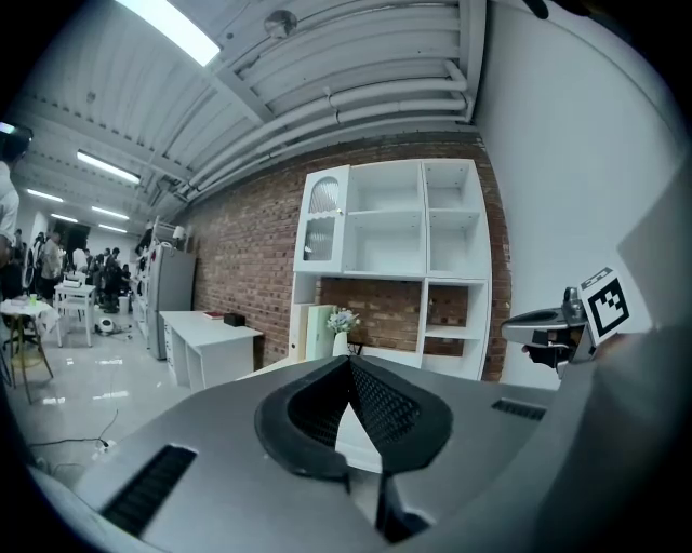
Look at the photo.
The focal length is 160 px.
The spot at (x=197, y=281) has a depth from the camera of 74.3 inches.
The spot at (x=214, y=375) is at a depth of 34.1 inches.
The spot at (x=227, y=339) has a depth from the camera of 39.5 inches.
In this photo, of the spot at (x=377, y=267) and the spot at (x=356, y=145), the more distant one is the spot at (x=356, y=145).
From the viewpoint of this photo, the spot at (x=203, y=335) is 37.6 inches away.
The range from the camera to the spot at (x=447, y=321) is 35.1 inches.
